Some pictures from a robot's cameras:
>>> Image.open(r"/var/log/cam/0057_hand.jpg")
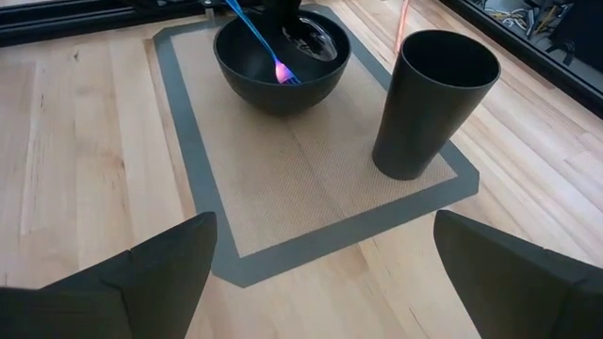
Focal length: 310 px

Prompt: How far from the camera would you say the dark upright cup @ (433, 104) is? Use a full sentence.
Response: The range from the camera to the dark upright cup @ (433, 104) is 23.3 cm.

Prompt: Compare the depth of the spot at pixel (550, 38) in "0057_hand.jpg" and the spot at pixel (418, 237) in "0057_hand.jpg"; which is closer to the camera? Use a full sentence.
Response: Comparing the spot at pixel (550, 38) in "0057_hand.jpg" and the spot at pixel (418, 237) in "0057_hand.jpg", the smaller distance from the camera belongs to the spot at pixel (418, 237) in "0057_hand.jpg".

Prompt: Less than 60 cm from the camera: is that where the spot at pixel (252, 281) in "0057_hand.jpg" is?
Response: Yes.

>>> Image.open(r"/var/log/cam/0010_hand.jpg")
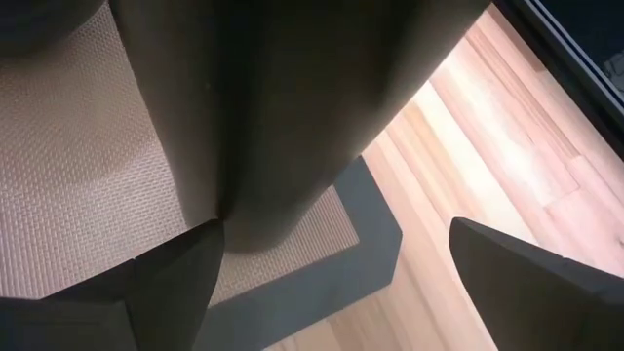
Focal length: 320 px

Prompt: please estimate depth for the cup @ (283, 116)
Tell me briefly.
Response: The scene depth at the cup @ (283, 116) is 5.8 cm.

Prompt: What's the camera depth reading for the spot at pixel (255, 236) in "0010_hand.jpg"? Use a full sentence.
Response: Relative to the camera, the spot at pixel (255, 236) in "0010_hand.jpg" sits at a depth of 12.3 cm.

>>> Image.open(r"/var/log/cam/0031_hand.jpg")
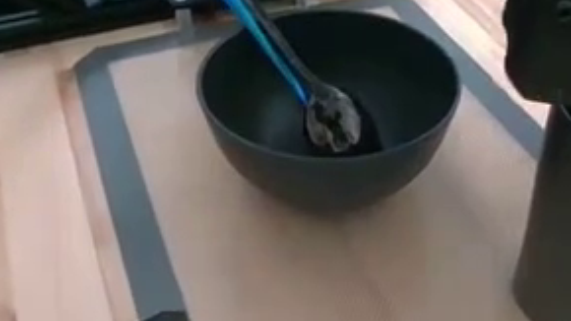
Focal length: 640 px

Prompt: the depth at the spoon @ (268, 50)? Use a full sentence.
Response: Seen from the camera, the spoon @ (268, 50) lies at a depth of 40.7 cm.

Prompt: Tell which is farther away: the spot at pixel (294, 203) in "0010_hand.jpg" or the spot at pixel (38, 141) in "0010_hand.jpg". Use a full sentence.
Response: In terms of distance to the camera, between the spot at pixel (294, 203) in "0010_hand.jpg" and the spot at pixel (38, 141) in "0010_hand.jpg" the larger belongs to the spot at pixel (38, 141) in "0010_hand.jpg".

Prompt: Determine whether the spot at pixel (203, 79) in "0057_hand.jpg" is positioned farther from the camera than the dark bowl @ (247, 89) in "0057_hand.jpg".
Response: Yes.

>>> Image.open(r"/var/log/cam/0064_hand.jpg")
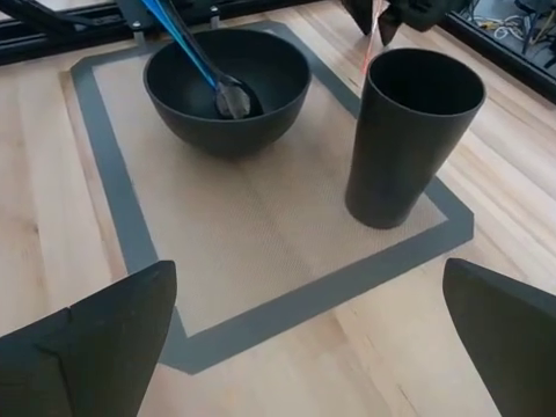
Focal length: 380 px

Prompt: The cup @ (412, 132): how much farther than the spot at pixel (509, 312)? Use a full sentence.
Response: From the camera, the cup @ (412, 132) is more distant than the spot at pixel (509, 312) by 15.5 cm.

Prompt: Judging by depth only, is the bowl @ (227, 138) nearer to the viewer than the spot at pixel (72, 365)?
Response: No.

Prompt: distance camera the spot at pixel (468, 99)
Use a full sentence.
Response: The photo places the spot at pixel (468, 99) at a depth of 25.6 cm.

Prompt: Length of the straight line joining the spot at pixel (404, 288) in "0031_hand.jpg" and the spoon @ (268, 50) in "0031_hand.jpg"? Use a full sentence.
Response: As the crow flies, the spot at pixel (404, 288) in "0031_hand.jpg" to the spoon @ (268, 50) in "0031_hand.jpg" is 16.8 cm.

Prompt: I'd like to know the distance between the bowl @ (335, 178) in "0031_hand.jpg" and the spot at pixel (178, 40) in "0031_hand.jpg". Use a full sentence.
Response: In the real scene, the bowl @ (335, 178) in "0031_hand.jpg" and the spot at pixel (178, 40) in "0031_hand.jpg" are separated by 27.2 cm, point to point.

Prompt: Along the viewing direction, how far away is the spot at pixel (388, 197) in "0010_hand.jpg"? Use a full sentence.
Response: The distance from the camera to the spot at pixel (388, 197) in "0010_hand.jpg" comes out to 18.2 cm.

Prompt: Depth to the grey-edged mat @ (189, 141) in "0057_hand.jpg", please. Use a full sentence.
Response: Looking through the camera, the grey-edged mat @ (189, 141) in "0057_hand.jpg" is about 34.3 cm away.

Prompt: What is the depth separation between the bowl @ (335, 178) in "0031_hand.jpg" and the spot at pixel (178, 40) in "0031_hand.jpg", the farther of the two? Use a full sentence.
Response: The depth of the spot at pixel (178, 40) in "0031_hand.jpg" exceeds that of the bowl @ (335, 178) in "0031_hand.jpg" by 22.5 cm.

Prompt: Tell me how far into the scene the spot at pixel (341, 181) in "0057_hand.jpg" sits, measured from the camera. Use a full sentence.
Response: The estimated depth of the spot at pixel (341, 181) in "0057_hand.jpg" from the camera is 32.1 cm.

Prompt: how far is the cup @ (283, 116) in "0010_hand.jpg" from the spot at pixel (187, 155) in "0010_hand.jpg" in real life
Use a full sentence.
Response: The cup @ (283, 116) in "0010_hand.jpg" lies at a distance from the spot at pixel (187, 155) in "0010_hand.jpg" of about 3.4 cm.

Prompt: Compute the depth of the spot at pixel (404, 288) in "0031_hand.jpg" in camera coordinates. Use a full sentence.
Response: The scene depth at the spot at pixel (404, 288) in "0031_hand.jpg" is 34.6 cm.

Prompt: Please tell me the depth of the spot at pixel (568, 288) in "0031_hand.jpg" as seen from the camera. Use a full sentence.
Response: Relative to the camera, the spot at pixel (568, 288) in "0031_hand.jpg" sits at a depth of 29.1 cm.

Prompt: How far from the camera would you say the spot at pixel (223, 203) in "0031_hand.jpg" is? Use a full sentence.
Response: The spot at pixel (223, 203) in "0031_hand.jpg" sits 40.4 cm from the camera.

